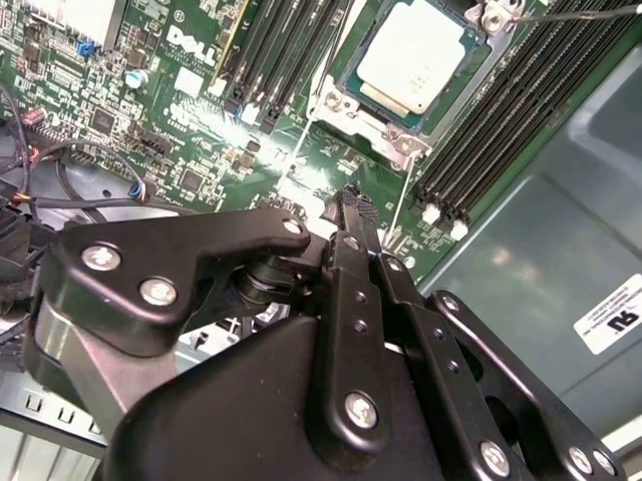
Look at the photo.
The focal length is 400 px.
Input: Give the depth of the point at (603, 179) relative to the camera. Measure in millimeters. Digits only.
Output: 175
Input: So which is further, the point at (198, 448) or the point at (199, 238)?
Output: point at (199, 238)
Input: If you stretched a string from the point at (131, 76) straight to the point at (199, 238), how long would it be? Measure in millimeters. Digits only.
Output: 160
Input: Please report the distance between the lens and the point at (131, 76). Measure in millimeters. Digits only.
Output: 205
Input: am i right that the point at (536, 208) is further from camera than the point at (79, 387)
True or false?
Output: true
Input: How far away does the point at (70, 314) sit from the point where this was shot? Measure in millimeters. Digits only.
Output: 66
